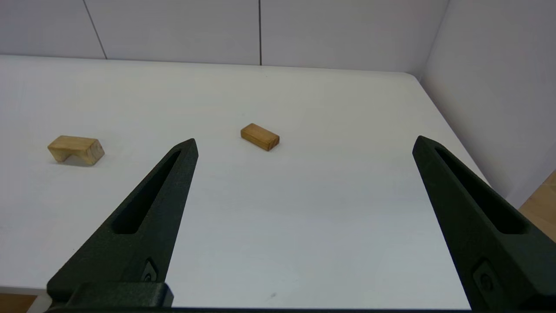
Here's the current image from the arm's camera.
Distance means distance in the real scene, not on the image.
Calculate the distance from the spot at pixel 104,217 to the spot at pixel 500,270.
The straight-line distance between the spot at pixel 104,217 and the spot at pixel 500,270 is 366 mm.
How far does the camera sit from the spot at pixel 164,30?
In this image, the depth of the spot at pixel 164,30 is roughly 620 mm.
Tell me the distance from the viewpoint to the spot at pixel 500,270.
Measured from the camera, the spot at pixel 500,270 is 71 mm away.
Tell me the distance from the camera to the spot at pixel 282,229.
The spot at pixel 282,229 sits 333 mm from the camera.
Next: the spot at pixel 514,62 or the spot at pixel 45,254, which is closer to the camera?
Of the spot at pixel 514,62 and the spot at pixel 45,254, the one in front from the camera's view is the spot at pixel 45,254.
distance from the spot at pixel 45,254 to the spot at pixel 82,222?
Between the spot at pixel 45,254 and the spot at pixel 82,222, the distance is 51 mm.
